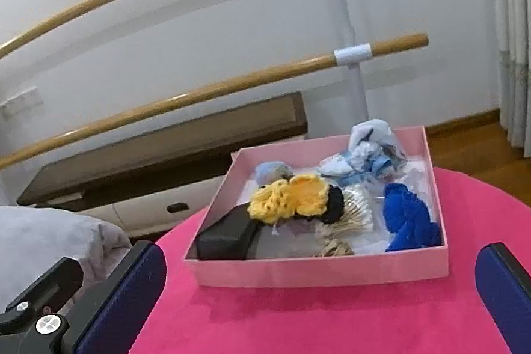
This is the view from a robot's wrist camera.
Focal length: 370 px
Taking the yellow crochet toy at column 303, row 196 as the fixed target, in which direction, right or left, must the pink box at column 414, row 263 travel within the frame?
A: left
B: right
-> A
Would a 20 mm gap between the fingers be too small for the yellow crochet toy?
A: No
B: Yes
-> B
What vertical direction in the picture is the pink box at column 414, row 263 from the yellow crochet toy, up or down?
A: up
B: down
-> B
